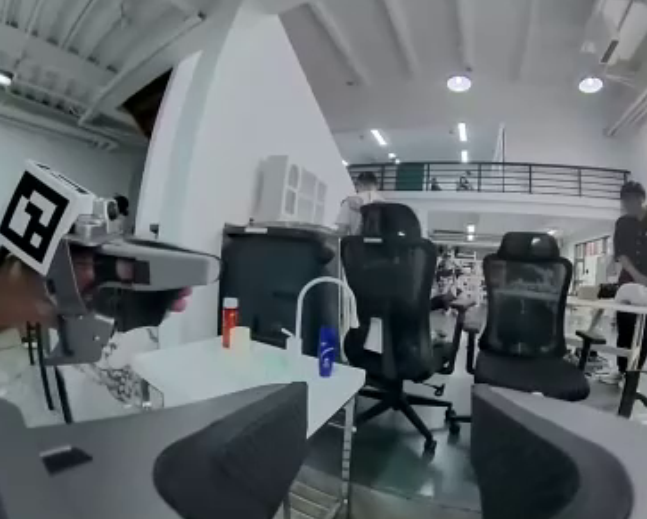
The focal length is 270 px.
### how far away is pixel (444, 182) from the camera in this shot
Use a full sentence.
Relative to the camera, pixel (444, 182) sits at a depth of 599.6 cm.

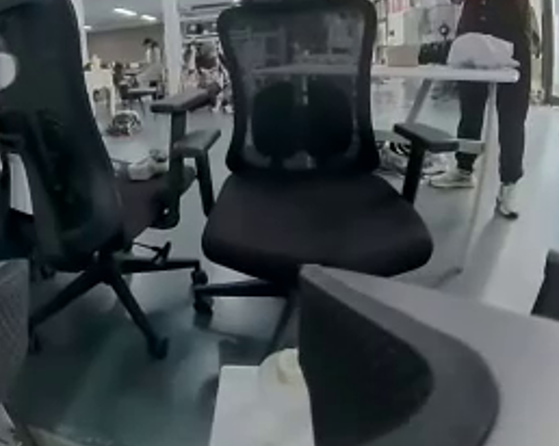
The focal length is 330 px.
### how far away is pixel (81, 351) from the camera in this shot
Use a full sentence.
Relative to the camera, pixel (81, 351) sits at a depth of 91.1 cm.

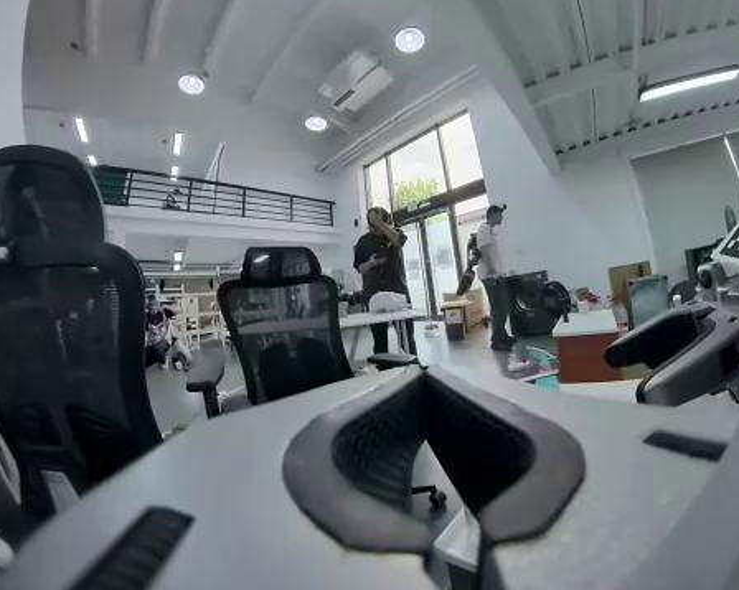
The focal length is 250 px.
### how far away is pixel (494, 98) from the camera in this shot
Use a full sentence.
Relative to the camera, pixel (494, 98) sits at a depth of 333.0 cm.

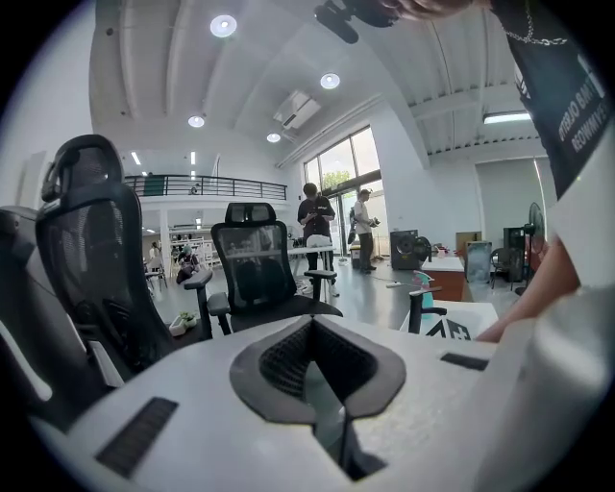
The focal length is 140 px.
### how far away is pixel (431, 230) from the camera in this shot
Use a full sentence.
Relative to the camera, pixel (431, 230) sits at a depth of 293.1 cm.

